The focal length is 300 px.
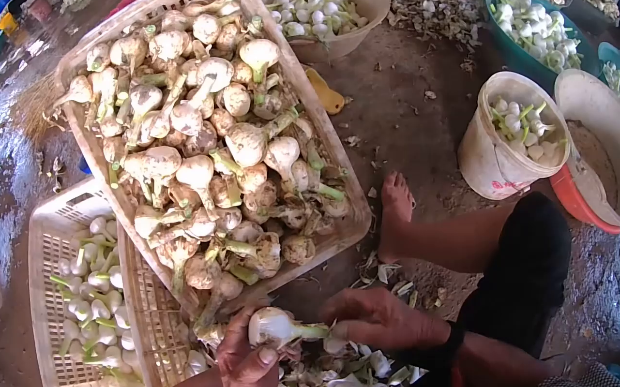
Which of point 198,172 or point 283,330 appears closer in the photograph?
point 283,330

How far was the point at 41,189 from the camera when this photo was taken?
0.93m

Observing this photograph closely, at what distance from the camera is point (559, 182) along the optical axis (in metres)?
0.61

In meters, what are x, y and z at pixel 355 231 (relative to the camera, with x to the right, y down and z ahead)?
(0.079, 0.064, 0.502)

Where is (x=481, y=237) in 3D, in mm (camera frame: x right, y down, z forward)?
(259, 64, 390)

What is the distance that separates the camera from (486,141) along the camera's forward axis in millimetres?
591

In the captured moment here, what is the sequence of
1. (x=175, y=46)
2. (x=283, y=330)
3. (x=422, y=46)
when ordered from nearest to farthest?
(x=283, y=330) → (x=175, y=46) → (x=422, y=46)

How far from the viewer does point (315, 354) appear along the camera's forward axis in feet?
2.04

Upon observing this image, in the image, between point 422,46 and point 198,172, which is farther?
point 422,46

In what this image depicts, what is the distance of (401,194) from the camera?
28.55 inches

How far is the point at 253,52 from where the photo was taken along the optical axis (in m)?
0.38

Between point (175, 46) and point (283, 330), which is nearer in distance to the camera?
point (283, 330)

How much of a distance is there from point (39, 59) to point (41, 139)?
1.26 m

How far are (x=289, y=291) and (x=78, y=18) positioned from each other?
2.67 metres

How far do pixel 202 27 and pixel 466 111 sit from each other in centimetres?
84.0

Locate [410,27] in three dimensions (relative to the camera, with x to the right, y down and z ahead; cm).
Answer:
(40.6, -64.2, 98.6)

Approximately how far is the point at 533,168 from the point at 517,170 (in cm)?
6.8

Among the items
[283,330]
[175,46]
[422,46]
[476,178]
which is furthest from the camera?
[422,46]

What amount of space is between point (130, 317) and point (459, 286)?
740 mm

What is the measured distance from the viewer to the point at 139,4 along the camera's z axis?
13.21 inches

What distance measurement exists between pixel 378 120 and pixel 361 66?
22.3cm

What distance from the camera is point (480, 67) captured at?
3.024 feet

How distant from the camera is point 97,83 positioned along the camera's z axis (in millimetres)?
359
